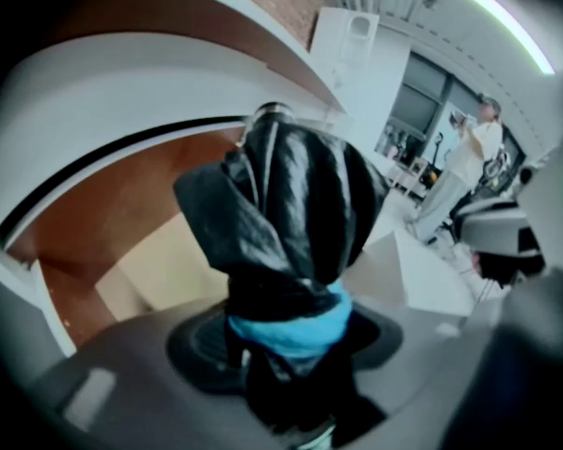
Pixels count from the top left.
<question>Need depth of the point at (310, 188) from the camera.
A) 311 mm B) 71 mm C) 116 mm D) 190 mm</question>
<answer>B</answer>
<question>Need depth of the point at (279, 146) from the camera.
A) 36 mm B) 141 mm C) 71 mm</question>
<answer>C</answer>
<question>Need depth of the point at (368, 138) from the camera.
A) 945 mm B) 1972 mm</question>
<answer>B</answer>
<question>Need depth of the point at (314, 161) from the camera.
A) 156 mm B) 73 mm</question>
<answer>B</answer>
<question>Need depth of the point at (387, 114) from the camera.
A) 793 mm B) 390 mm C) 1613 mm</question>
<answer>C</answer>
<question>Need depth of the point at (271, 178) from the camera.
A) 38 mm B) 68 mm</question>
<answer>B</answer>
